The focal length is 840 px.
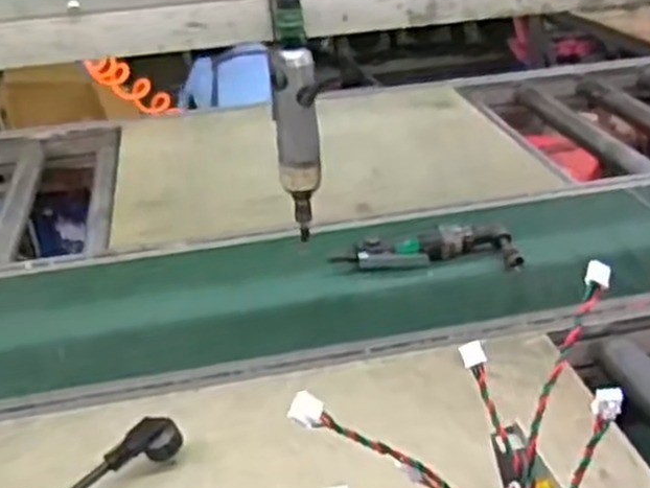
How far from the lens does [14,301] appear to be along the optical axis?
108.0 cm

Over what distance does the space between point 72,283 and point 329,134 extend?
1.964 ft

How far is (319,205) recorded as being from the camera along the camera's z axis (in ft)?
4.190

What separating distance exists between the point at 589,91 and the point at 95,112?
166.5 cm

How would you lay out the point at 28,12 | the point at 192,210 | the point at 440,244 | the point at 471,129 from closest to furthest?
the point at 28,12 → the point at 440,244 → the point at 192,210 → the point at 471,129

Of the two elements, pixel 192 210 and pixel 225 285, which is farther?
pixel 192 210

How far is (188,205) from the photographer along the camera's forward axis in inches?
52.04

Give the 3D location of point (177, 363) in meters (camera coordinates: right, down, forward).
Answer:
(-0.175, 0.141, 0.992)

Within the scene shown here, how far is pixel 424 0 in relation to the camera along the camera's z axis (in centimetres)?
79.0

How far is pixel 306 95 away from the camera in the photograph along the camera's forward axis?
30.45 inches

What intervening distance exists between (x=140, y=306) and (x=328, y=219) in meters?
0.321

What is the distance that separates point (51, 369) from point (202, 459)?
0.898ft

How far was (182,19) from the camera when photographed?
2.489ft

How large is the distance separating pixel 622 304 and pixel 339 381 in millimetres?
369

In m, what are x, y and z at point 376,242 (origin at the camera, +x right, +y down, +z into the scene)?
(0.068, -0.001, 1.092)

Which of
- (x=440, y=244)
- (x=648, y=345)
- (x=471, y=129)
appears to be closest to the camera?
(x=648, y=345)

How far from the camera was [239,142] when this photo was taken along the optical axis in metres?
1.569

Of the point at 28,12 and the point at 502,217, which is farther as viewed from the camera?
the point at 502,217

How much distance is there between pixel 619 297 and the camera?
101.4 centimetres

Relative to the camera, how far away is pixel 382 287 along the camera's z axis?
1067 millimetres

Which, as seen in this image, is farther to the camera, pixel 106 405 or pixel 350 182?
pixel 350 182

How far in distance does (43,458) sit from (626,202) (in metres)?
0.857

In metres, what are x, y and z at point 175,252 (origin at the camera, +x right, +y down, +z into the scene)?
(-0.214, 0.012, 1.200)
